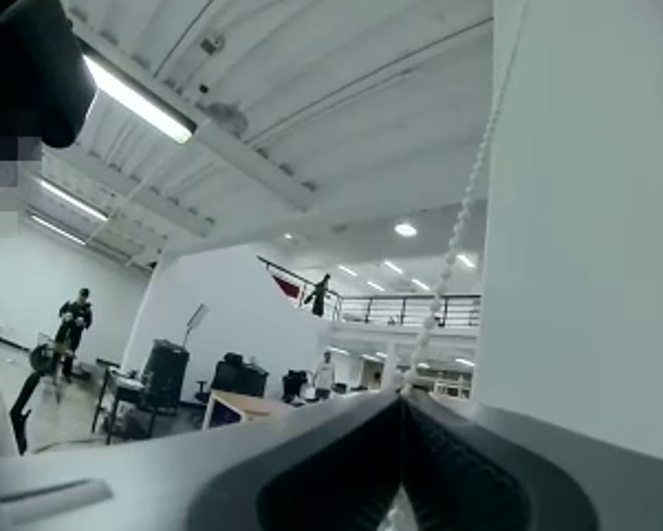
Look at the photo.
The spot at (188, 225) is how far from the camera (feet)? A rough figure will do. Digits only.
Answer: 12
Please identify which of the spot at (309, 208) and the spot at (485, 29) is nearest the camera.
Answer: spot at (485, 29)
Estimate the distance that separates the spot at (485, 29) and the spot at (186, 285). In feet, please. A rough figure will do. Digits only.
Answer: 14
